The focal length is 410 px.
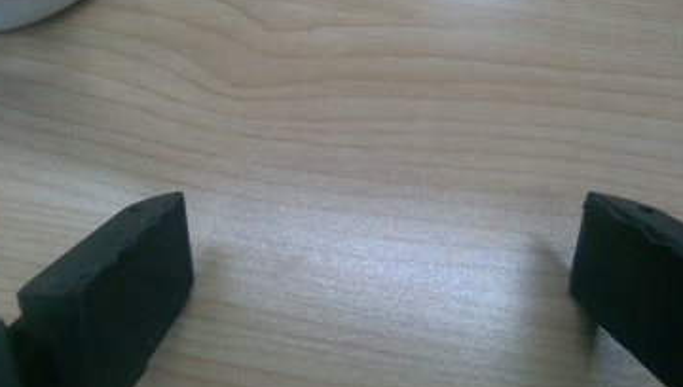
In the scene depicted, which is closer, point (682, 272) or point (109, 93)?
point (682, 272)

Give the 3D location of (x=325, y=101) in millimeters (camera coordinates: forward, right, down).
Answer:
(124, -5, -28)

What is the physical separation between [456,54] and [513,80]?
0.78 inches

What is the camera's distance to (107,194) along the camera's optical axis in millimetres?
111

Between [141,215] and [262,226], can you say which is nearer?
[141,215]

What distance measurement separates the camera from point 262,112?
0.123 m

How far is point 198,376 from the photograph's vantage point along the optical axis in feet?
0.301

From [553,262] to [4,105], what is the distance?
0.534ft

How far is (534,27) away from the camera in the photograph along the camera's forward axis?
13.7 cm

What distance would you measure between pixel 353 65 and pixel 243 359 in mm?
90

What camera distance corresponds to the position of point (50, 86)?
0.128 meters

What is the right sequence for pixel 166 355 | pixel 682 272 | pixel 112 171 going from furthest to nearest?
pixel 112 171 > pixel 166 355 > pixel 682 272

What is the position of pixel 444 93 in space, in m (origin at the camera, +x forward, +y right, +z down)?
(0.125, 0.032, -0.031)

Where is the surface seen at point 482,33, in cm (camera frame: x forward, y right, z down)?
(13.6, 4.7, -5.4)

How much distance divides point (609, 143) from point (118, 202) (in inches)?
5.45

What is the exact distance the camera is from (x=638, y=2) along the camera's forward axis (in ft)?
0.468

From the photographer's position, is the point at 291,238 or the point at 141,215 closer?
the point at 141,215

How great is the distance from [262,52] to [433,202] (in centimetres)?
7.3

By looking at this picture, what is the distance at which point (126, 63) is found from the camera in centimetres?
13.1

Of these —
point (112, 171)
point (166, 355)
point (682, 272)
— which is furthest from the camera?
point (112, 171)

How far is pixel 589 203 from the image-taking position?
0.271ft

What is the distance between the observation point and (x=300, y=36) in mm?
136
